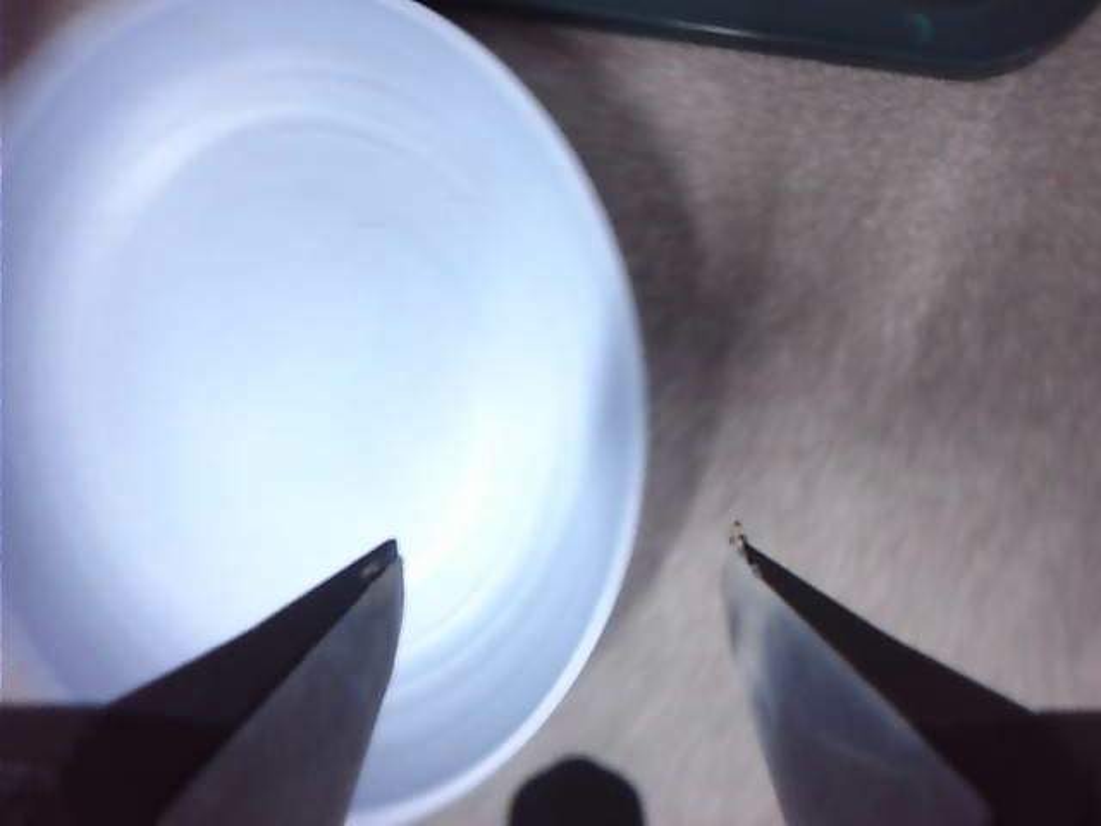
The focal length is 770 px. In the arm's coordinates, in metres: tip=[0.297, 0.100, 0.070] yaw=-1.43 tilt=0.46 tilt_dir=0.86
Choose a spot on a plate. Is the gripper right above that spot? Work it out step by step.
Plate: pixel (319, 310)
Going straight down, the gripper lands at: (628, 547)
Gap right in the image ≈ -0.086 m
Gap up in the image ≈ 0.052 m
Image right, in the arm's axes = (cos(yaw), sin(yaw)) = (cos(-1.43), sin(-1.43)) = (0.140, -0.990)
Image up, in the arm's axes = (-sin(yaw), cos(yaw)) = (0.990, 0.140)
Move = gap right · image right + gap up · image up = -0.086 · (0.140, -0.990) + 0.052 · (0.990, 0.140) = (0.039, 0.092) m
Target = tip + move = (0.297, 0.100) + (0.039, 0.092) = (0.336, 0.192) m
Length of the move = √(0.039² + 0.092²) = 0.100 m
Lined up (within 0.02 m)? 0.100 ≥ 0.02, so no
